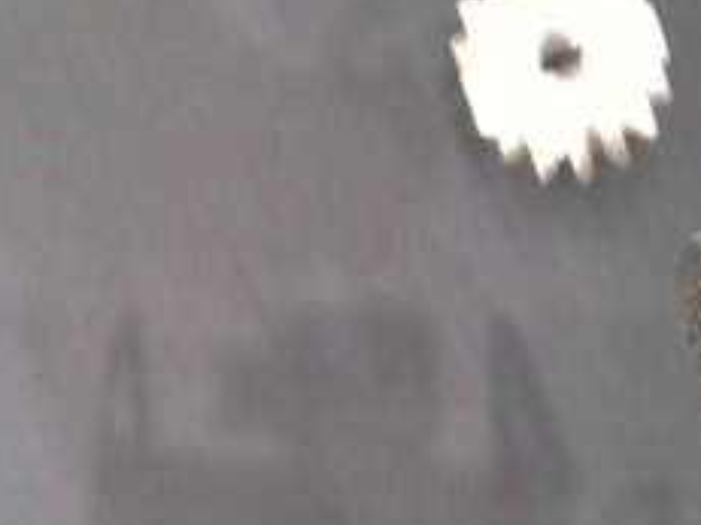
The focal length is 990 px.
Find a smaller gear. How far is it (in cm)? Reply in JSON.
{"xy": [559, 44], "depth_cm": 24.6}
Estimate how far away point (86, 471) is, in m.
0.285
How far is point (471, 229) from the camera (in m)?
0.274
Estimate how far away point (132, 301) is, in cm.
28.4
